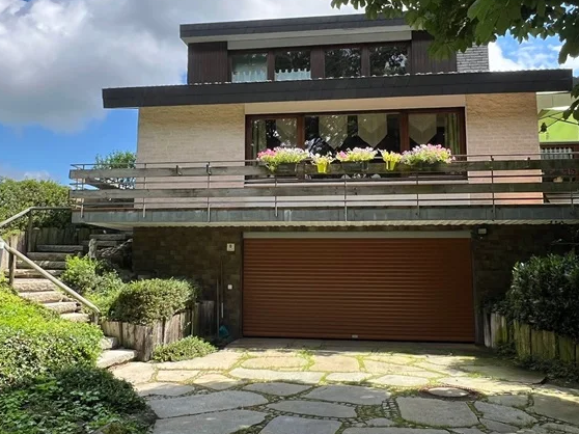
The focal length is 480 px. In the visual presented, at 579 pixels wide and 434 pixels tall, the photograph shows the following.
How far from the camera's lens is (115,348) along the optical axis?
7878 mm

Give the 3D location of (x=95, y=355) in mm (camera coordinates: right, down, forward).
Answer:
(-2271, 1620, 5623)

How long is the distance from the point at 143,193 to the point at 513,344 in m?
7.61

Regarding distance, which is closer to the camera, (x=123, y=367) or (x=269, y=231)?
(x=123, y=367)

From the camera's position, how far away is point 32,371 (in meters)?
4.75

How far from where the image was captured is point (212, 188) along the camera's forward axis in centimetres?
1082

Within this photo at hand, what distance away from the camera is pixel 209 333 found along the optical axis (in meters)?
10.7

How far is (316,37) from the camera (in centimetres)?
1255

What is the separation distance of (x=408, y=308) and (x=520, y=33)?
7506mm

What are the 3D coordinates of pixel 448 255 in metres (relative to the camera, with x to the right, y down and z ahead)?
(3.51, 0.85, 11.03)

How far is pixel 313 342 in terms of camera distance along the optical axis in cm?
1085

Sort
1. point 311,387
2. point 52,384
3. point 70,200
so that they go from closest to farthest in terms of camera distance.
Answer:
point 52,384
point 311,387
point 70,200

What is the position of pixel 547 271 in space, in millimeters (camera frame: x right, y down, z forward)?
(3893, 815, 7646)

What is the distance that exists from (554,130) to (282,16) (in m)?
7.83

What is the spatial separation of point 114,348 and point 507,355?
667cm

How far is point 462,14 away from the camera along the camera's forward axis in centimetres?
502

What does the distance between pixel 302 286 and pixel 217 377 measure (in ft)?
15.3

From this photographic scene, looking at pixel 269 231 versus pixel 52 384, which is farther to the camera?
pixel 269 231

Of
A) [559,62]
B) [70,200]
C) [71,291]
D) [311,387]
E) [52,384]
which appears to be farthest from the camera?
[70,200]

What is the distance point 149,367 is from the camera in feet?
24.3

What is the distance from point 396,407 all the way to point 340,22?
32.3ft

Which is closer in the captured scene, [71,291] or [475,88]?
[71,291]

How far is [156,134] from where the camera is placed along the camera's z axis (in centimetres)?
1183
